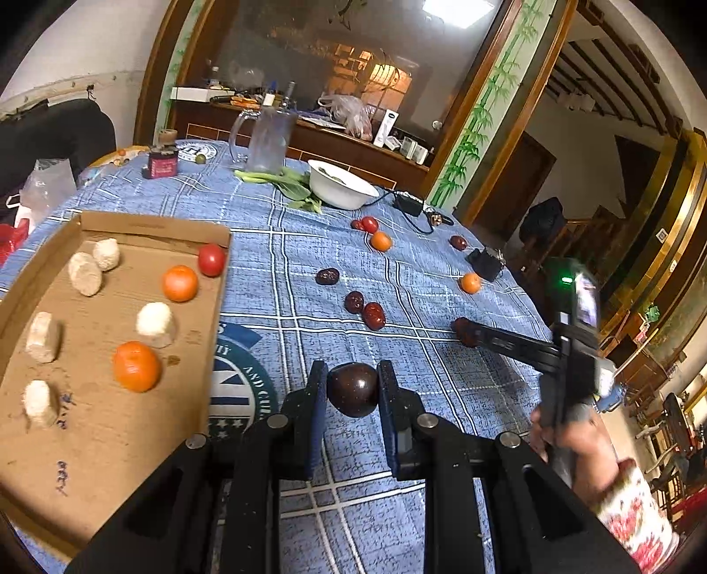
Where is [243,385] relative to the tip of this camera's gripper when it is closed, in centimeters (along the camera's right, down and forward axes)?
(-7.9, 2.9, 4.9)

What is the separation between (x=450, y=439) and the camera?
0.216ft

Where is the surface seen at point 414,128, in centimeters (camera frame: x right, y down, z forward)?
(27.7, -75.3, 101.9)

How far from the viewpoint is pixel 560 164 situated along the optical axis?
11.276 ft

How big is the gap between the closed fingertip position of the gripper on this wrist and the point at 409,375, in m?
0.14

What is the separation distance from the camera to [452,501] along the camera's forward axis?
0.144 ft

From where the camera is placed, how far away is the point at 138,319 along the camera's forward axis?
0.15 m

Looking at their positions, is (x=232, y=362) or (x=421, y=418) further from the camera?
(x=232, y=362)

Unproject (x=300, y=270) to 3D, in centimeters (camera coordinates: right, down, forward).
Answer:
(-5.9, -3.1, 30.8)

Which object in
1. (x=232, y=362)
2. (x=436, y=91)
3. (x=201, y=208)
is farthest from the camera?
(x=436, y=91)

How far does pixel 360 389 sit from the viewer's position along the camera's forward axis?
108 mm

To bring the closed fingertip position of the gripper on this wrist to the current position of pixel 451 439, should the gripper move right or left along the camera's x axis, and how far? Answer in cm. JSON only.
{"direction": "right", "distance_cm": 2.8}

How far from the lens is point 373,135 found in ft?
3.10

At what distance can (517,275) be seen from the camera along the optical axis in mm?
2800

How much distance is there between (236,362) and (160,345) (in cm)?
6.1

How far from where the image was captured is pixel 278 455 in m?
0.07

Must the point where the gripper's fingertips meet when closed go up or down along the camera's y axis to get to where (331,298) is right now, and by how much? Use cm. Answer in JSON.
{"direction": "up", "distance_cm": 3.4}

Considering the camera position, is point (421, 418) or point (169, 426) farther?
point (169, 426)

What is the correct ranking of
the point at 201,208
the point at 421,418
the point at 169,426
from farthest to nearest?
the point at 201,208 > the point at 169,426 > the point at 421,418

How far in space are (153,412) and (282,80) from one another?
130.3cm

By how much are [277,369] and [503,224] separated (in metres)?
5.06

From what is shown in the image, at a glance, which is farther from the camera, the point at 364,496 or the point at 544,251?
the point at 544,251

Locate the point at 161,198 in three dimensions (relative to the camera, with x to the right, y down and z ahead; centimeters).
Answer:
(-26.2, -13.6, 28.8)

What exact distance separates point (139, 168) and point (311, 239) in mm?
370

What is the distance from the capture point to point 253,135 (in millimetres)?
424

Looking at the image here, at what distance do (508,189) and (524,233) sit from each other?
60.40 inches

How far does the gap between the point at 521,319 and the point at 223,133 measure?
3.929ft
